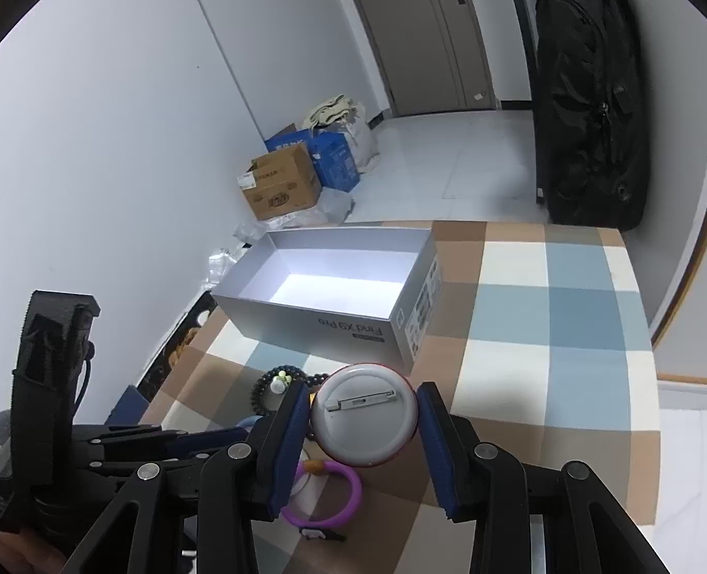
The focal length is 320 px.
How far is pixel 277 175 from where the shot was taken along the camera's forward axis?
3.603ft

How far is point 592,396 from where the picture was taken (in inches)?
6.01

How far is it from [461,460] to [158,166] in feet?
3.841

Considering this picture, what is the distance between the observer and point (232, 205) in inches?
46.81

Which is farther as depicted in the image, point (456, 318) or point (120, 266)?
point (120, 266)

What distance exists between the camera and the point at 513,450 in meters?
0.152

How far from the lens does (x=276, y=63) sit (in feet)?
4.195

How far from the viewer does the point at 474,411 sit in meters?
0.181

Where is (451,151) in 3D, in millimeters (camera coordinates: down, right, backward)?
(-725, 510, -1518)

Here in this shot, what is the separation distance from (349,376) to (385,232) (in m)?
0.167

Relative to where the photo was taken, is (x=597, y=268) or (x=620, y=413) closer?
(x=620, y=413)

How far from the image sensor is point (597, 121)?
0.274 meters

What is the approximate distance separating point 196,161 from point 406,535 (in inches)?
48.60

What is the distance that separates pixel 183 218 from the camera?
1.008 metres

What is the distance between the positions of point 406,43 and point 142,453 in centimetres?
259.9

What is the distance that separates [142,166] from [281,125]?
2.497 feet

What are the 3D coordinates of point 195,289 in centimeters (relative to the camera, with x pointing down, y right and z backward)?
(0.1, -58.7, -107.5)

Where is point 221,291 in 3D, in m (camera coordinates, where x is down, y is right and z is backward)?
(0.003, -0.124, -0.280)

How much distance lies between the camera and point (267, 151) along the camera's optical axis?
1.320 m

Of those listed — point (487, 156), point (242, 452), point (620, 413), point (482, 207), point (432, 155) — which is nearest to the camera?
point (242, 452)

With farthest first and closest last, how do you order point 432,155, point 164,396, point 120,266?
point 432,155 > point 120,266 > point 164,396

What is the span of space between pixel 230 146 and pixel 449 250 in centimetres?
116.1
